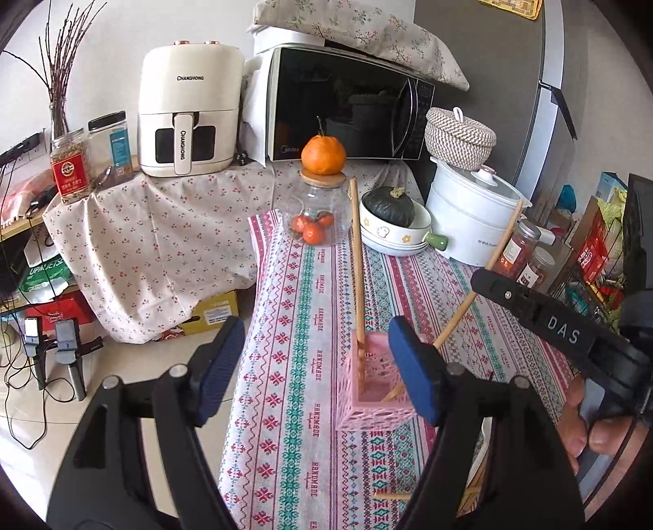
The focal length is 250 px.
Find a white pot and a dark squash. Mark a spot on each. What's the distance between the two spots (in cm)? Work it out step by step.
White pot: at (470, 206), depth ≈ 40.5 cm
Dark squash: at (388, 203), depth ≈ 43.7 cm
Difference in the image plane ≈ 16.1 cm
Depth difference = 43.7 − 40.5 = 3.2 cm
Distance = √(difference in the image plane² + depth difference²) = √(16.1² + 3.2²) = 16.4 cm
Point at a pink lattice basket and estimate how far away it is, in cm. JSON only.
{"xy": [359, 413], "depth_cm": 18.3}
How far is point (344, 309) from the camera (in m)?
0.359
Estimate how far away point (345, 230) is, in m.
0.517
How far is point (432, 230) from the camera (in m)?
0.500
